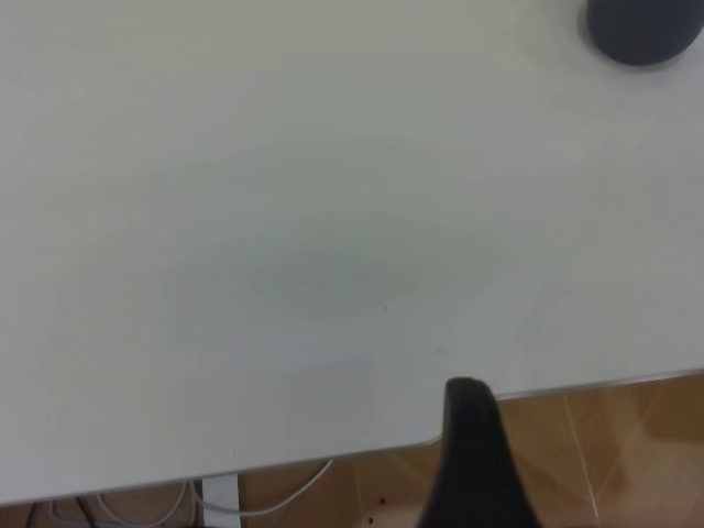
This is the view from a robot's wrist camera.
Q: What depth does the camera see the spot at (341,187) at? Use a full sentence.
A: The spot at (341,187) has a depth from the camera of 21.0 inches.
Q: How far back from the lens is the spot at (35,109)? Use a full sentence.
A: The estimated depth of the spot at (35,109) from the camera is 22.1 inches.
Q: I want to know how far the spot at (681,512) is from the camera. Use a full sentence.
A: The spot at (681,512) has a depth from the camera of 57.8 inches.
Q: Please report the distance between the lens and the spot at (69,372). Use a full sentence.
A: The photo places the spot at (69,372) at a depth of 18.9 inches.
